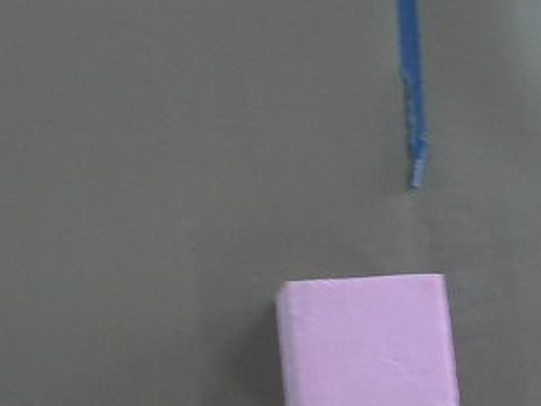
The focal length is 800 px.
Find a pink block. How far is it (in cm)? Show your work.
Location: (368, 351)
Edges: (284, 359), (453, 348)
Size in pixels = √((453 − 284)² + (359 − 348)²) = 169 px
True size ≈ 6.7 cm
Distance = focal length × true size ÷ size in pixels = 800 × 6.7 ÷ 169 = 31.7 cm
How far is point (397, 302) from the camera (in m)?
0.322
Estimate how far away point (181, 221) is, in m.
0.384
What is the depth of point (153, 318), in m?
0.378
